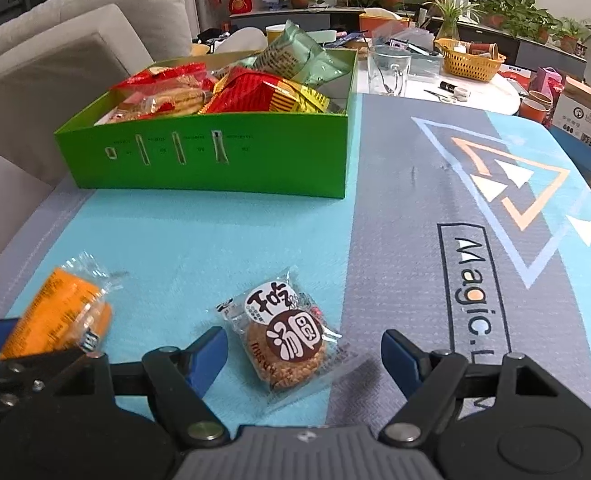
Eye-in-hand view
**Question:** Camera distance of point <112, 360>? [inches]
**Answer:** about 6.6 in

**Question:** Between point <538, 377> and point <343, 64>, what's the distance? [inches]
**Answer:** about 13.0 in

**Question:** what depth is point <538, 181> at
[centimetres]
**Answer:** about 26.2 cm

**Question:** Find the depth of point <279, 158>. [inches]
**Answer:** about 9.4 in

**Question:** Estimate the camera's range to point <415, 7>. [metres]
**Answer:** about 1.796 m

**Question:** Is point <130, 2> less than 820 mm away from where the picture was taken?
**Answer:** yep

